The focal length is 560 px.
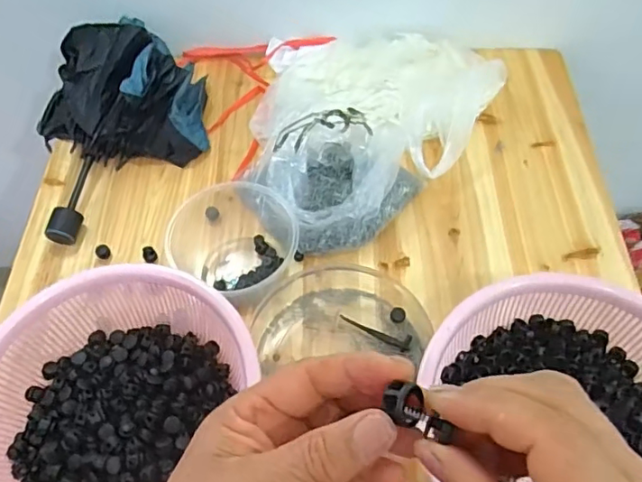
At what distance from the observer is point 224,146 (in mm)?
808

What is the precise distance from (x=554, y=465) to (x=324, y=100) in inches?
25.69

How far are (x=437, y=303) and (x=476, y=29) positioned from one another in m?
1.525

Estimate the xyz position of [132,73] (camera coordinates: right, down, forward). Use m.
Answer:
(-0.253, -0.225, 0.749)

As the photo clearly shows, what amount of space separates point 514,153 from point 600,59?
1204mm

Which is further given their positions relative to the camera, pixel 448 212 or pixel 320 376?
pixel 448 212

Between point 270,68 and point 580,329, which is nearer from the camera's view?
point 580,329

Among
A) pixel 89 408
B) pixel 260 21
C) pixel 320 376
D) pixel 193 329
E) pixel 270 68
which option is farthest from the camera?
pixel 260 21

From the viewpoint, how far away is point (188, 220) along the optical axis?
0.742m

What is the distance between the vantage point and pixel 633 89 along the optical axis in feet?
5.503

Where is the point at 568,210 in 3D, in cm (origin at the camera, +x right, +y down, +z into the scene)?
(32.6, -4.0, 73.2)

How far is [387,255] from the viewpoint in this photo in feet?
2.294

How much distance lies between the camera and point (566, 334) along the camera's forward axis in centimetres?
59.3

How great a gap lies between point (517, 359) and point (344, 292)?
208mm

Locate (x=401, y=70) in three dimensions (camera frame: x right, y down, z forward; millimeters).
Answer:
(115, -241, 789)

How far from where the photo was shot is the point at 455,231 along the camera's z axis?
72.0 cm

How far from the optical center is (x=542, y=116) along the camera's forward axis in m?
0.811

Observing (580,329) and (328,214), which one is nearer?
(580,329)

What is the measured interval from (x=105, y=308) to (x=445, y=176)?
18.52 inches

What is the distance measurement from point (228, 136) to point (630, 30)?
142.4 centimetres

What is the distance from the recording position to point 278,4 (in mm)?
1968

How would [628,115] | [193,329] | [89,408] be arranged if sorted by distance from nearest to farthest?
[89,408] → [193,329] → [628,115]

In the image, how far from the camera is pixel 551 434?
0.579ft
